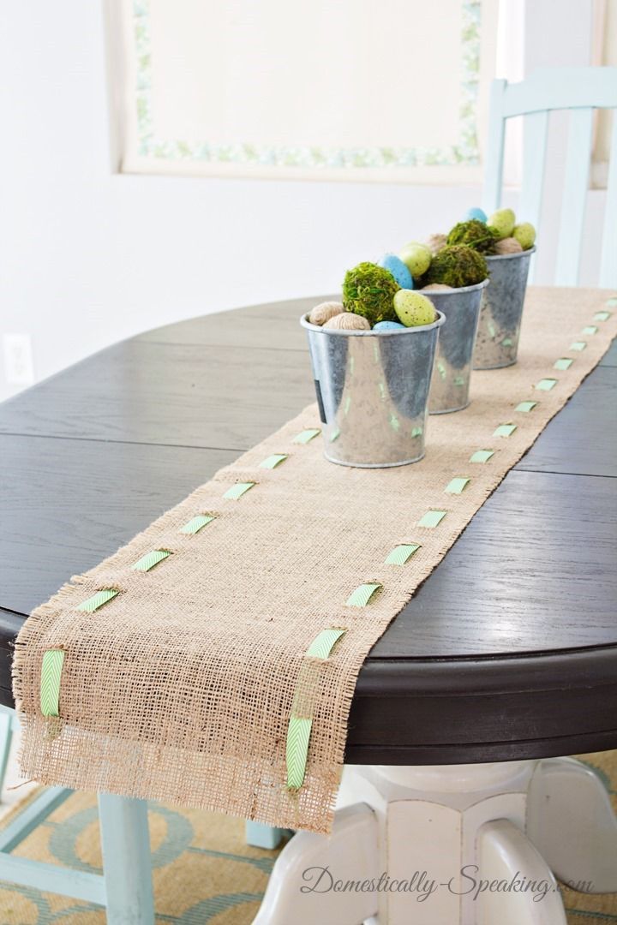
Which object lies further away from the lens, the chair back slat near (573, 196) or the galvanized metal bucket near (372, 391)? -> The chair back slat.
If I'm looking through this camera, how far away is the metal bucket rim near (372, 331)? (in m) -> 1.51 m.
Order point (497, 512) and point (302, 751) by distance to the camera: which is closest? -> Point (302, 751).
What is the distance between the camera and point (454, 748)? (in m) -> 1.22 m.
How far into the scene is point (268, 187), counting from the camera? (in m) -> 3.43 m.
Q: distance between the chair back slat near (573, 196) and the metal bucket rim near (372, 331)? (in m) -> 1.09 m.
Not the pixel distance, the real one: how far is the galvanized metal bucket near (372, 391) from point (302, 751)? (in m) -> 0.42 m.
